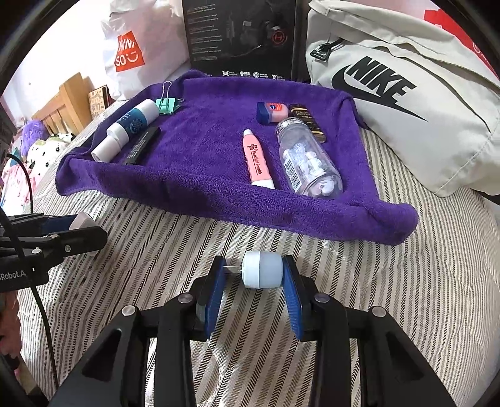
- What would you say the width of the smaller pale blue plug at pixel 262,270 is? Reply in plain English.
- Side to side, the width of the smaller pale blue plug at pixel 262,270 is about 0.9 inches.
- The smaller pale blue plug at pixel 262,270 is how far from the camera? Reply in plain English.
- The distance from the camera to the smaller pale blue plug at pixel 262,270 is 4.1 inches.
